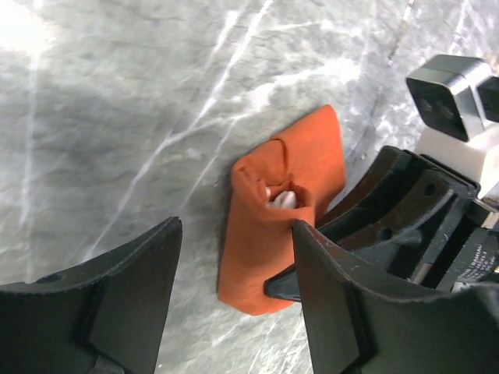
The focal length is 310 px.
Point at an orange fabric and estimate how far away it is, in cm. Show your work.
Pixel: (302, 161)
Edge pixels: (231, 305), (317, 110)
Span in pixels = sqrt((317 - 231)**2 + (305 - 110)**2) = 213 px
Real span ~ 14.0 cm
Distance = focal length * real span / span in pixels = 310 * 14.0 / 213 = 20.4 cm
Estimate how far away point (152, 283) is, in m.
0.106
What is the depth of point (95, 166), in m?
0.139
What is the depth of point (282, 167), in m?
0.192
